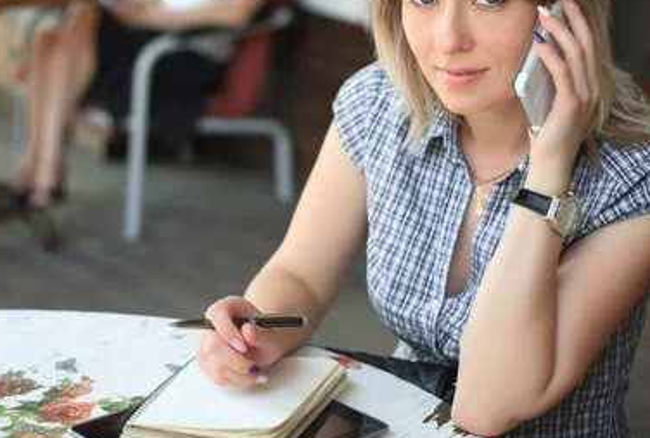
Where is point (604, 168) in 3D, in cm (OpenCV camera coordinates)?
(31, -6, 146)

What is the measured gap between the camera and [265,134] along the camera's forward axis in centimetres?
460

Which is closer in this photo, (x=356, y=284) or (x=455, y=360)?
(x=455, y=360)

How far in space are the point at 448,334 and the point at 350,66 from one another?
8.92 ft

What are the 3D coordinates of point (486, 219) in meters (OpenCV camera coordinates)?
(0.19, 0.00, 1.56)

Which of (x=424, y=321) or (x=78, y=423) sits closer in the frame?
(x=78, y=423)

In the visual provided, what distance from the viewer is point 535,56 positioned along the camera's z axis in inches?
54.4

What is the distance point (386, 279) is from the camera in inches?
64.3

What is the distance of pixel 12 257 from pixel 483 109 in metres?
2.61

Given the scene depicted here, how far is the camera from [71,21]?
4.00 m

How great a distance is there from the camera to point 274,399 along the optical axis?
133cm

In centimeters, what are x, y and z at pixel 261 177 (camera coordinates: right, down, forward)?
(-22, -15, 460)

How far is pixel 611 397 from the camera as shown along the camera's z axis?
1551 mm

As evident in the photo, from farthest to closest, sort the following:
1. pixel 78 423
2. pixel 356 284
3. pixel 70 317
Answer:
1. pixel 356 284
2. pixel 70 317
3. pixel 78 423

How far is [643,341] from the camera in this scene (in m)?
3.29

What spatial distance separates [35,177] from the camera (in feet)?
13.1

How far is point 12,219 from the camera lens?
4121 millimetres

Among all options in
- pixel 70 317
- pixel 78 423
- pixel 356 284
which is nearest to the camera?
pixel 78 423

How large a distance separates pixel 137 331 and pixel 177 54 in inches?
101

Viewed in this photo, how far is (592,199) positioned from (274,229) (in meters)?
2.68

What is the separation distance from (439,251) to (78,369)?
0.45 m

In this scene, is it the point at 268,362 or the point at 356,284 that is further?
the point at 356,284

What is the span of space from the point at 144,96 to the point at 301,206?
233 centimetres
